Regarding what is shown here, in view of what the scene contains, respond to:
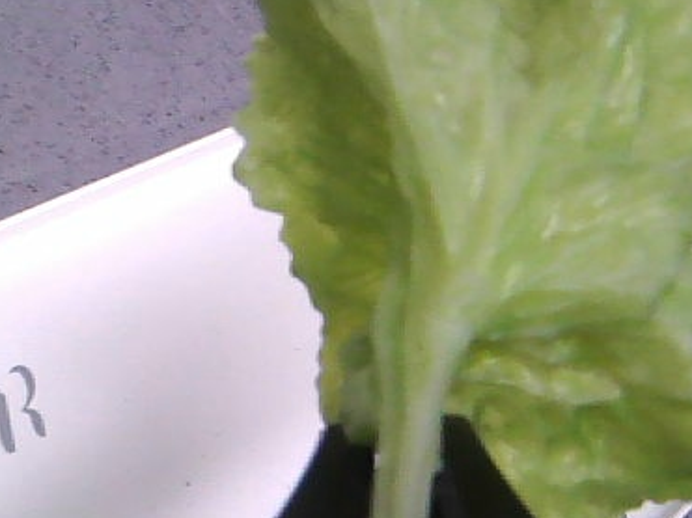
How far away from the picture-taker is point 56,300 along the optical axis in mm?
384

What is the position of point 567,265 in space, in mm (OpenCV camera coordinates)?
(27, 1, 110)

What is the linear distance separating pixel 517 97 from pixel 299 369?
300mm

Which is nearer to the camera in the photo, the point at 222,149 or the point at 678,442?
the point at 678,442

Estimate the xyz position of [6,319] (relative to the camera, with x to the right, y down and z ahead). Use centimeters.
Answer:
(-13.4, 2.4, 37.5)

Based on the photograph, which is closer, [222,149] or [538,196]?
[538,196]

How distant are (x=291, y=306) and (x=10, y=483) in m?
0.134

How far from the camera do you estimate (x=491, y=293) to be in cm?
10.7

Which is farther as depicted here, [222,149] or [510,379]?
[222,149]

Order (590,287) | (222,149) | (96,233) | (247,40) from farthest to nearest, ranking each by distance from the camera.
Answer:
(247,40) → (222,149) → (96,233) → (590,287)

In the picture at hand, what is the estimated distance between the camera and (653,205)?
0.113m

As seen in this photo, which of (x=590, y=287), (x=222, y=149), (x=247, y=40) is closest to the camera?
(x=590, y=287)

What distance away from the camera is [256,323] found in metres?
0.406

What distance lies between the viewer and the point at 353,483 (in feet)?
0.321

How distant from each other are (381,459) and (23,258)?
1.051 ft

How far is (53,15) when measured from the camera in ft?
1.547

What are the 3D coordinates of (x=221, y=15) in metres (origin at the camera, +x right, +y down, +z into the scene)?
(-0.067, -0.132, 0.505)

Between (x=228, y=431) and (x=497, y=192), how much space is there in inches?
11.36

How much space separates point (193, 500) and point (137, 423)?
1.48 inches

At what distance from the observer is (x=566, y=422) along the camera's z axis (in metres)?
0.126

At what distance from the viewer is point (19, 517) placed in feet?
1.115

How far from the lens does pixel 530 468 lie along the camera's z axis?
0.126 m

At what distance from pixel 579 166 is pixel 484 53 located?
0.060 feet
